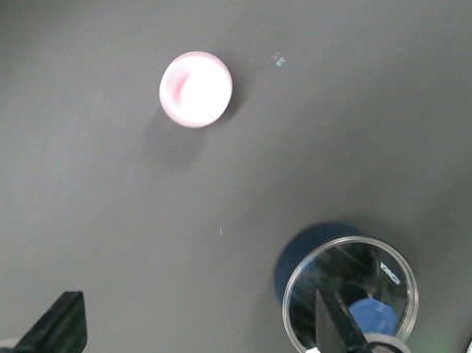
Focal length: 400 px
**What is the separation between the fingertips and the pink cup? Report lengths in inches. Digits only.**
13.6

